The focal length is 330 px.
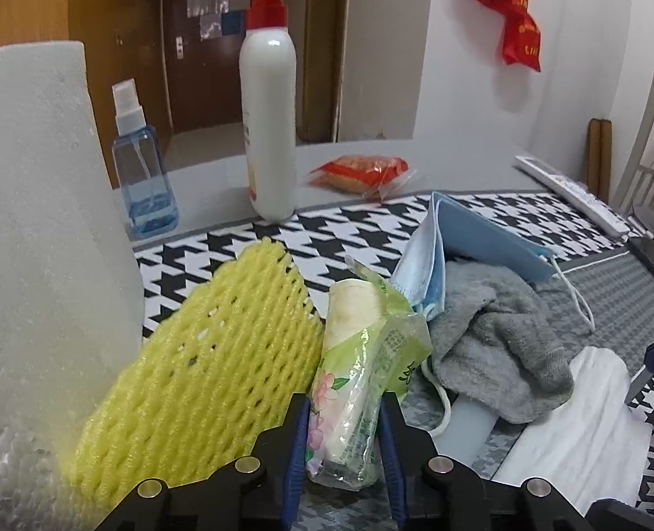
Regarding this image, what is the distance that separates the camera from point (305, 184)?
306 mm

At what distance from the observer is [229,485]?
6.3 centimetres

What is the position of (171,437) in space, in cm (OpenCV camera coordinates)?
(-4.4, 4.5, 7.3)

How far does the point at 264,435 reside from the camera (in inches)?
3.47

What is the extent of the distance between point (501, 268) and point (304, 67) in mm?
2689

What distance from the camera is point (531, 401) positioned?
0.395 ft

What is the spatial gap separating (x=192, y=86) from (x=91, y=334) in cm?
370.8

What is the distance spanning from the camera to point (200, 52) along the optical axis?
272.2 centimetres

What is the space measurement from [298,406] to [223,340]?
34mm

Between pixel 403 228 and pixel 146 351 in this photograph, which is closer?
pixel 146 351

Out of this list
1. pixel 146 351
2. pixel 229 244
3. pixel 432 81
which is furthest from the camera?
pixel 432 81

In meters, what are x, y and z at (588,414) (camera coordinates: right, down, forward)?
(0.126, 0.066, 0.107)

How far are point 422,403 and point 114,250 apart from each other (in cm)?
17.1

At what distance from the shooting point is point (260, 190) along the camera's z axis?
234mm

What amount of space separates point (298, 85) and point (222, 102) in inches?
43.74

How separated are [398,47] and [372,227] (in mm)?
1336

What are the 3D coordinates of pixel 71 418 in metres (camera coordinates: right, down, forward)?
(-0.076, 0.040, 0.066)

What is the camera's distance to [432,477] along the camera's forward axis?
65mm

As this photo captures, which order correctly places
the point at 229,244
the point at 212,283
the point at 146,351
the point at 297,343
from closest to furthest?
1. the point at 146,351
2. the point at 212,283
3. the point at 297,343
4. the point at 229,244

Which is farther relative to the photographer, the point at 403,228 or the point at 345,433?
the point at 403,228

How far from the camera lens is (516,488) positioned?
0.060 m

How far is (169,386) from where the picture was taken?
0.078 meters
